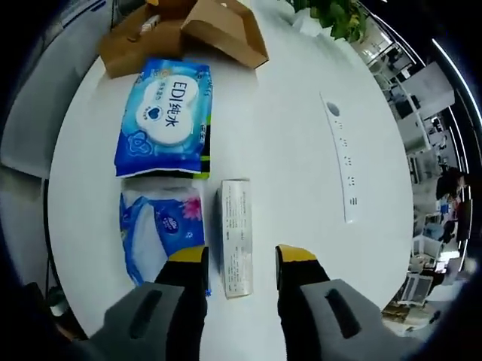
Edge to edge, the slim white printed carton at [235, 237] spans 0.027 metres.
